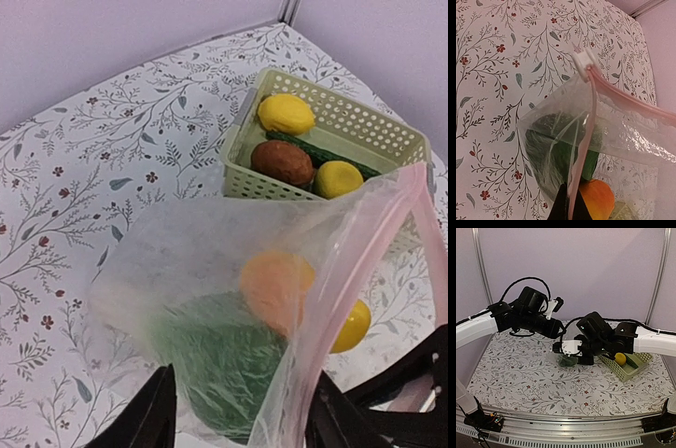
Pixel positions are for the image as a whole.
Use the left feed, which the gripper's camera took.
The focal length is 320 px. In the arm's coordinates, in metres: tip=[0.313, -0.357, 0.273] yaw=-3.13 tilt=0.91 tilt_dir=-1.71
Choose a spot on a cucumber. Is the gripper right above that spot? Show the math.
Cucumber: at (317, 149)
Where the gripper would land: (195, 369)
Offset right in the image ≈ 0.164 m
Offset up in the image ≈ 0.302 m
Image right, in the arm's axes = (cos(yaw), sin(yaw)) = (cos(-3.13), sin(-3.13)) = (-1.000, -0.012)
Image up, in the arm's axes = (-sin(yaw), cos(yaw)) = (0.012, -1.000)
Move = offset right · image right + offset up · image up = 0.164 · (-1.000, -0.012) + 0.302 · (0.012, -1.000) = (-0.160, -0.304) m
New position = tip + move = (0.313, -0.357) + (-0.160, -0.304) = (0.153, -0.661) m
Length of the move = √((-0.160)² + (-0.304)²) = 0.344 m
Lined up (within 0.02 m)? 0.344 ≥ 0.02, so no
